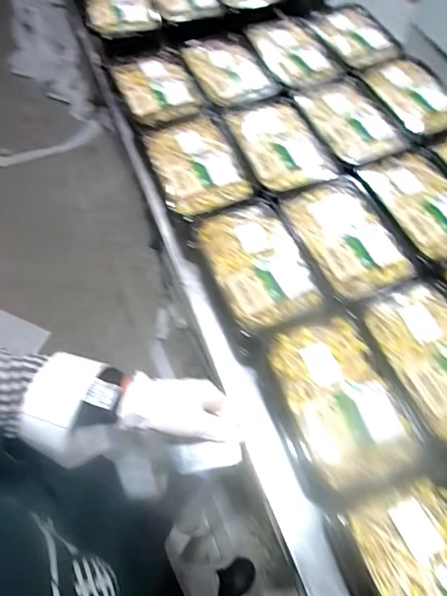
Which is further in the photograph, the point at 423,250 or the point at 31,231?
the point at 31,231

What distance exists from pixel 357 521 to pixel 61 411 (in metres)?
0.294

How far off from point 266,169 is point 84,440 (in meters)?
0.431

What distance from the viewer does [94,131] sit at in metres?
2.082

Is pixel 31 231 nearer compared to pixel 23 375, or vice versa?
pixel 23 375

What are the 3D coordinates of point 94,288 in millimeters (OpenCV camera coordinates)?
(-533, -40, 1764)

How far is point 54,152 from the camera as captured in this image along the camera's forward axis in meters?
2.001

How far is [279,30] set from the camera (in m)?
0.798

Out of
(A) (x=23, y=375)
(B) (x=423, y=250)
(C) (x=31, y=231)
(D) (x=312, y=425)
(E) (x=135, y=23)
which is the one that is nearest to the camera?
(A) (x=23, y=375)

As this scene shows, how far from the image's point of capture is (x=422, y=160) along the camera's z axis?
0.623 m

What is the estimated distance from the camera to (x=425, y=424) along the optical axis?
0.443m

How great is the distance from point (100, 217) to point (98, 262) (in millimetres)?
217

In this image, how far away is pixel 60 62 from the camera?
2.311 metres

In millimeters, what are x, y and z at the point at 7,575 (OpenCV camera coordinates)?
(-220, 282, 433)

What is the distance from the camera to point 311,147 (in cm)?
64.1

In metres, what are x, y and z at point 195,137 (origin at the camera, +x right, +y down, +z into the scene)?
(-0.043, -0.243, 0.644)

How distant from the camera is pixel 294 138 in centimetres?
64.7

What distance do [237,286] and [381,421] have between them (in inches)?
8.53

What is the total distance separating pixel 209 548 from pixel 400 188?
1.105 m

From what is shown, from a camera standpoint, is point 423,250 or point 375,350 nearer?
point 375,350

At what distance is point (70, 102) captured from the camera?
2.255 meters

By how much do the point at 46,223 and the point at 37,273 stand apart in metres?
0.223

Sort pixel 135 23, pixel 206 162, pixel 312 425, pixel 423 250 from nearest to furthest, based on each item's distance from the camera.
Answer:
1. pixel 312 425
2. pixel 423 250
3. pixel 206 162
4. pixel 135 23
